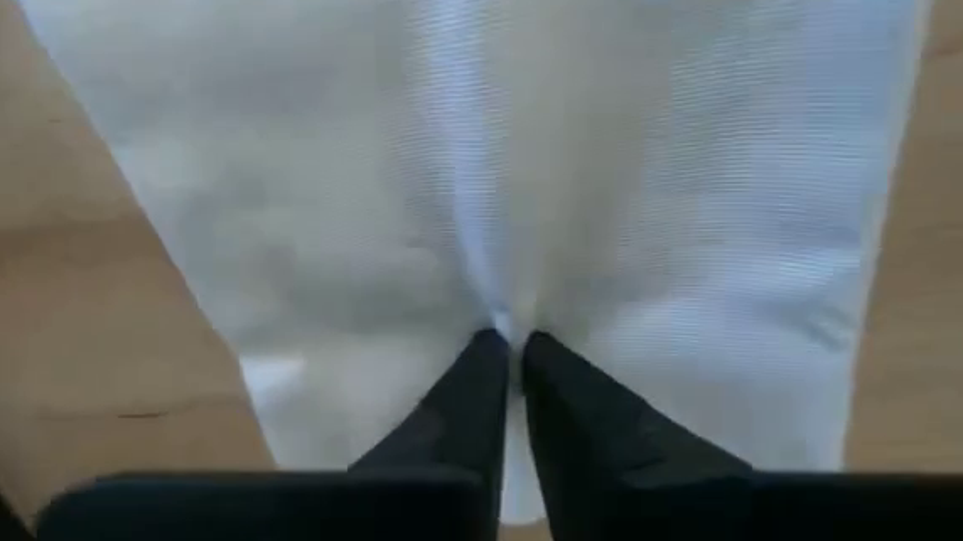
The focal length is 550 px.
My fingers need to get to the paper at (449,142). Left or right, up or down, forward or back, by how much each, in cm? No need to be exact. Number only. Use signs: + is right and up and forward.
[-1, 4, 0]
